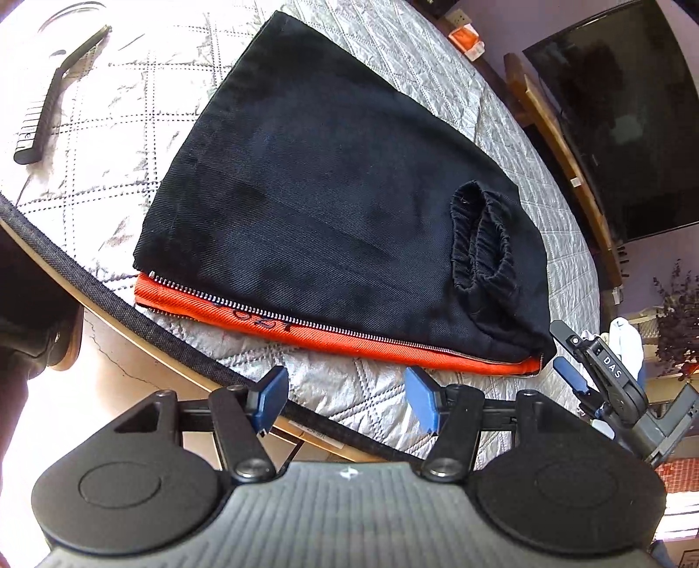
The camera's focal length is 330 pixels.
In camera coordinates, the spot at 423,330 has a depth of 23.1cm.
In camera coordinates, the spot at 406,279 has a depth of 23.3cm.
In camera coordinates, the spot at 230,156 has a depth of 16.8cm.
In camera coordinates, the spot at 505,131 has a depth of 48.1cm.
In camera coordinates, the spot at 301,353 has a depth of 18.4cm.
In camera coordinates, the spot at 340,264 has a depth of 20.1cm.
